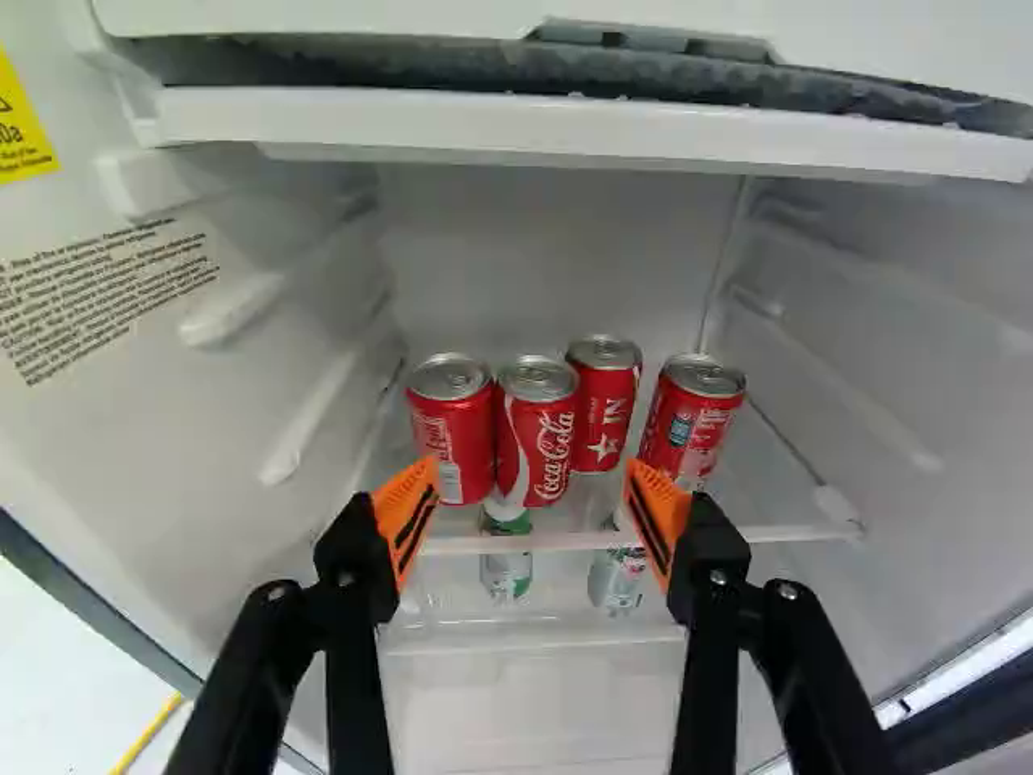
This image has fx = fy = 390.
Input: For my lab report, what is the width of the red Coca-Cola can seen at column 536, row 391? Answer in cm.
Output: 5.2 cm
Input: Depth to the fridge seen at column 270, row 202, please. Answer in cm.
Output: 20.5 cm
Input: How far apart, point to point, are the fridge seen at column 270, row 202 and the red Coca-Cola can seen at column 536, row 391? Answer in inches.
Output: 7.2 in
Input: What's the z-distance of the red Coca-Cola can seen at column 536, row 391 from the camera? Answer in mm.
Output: 253 mm
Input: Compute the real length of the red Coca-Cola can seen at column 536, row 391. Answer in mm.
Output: 113 mm
